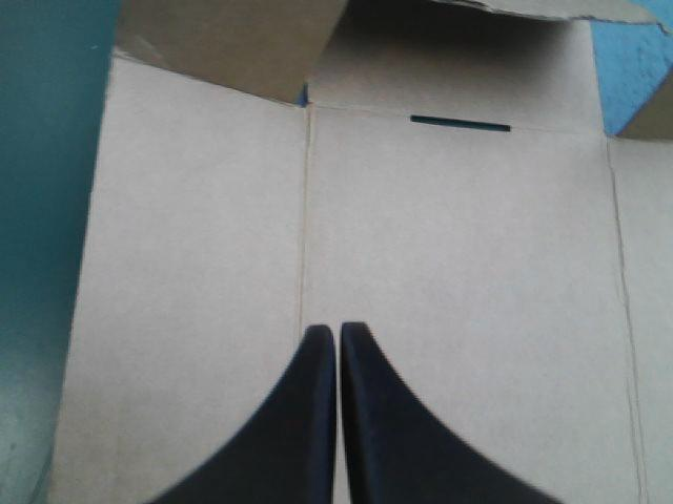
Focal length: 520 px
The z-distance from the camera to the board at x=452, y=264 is 271 millimeters.
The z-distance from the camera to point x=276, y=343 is 248 millimeters.
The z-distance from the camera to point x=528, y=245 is 281 millimeters.
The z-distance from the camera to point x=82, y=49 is 273 millimeters.
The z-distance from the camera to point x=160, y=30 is 262 millimeters.
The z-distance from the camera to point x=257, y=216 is 263 millimeters.
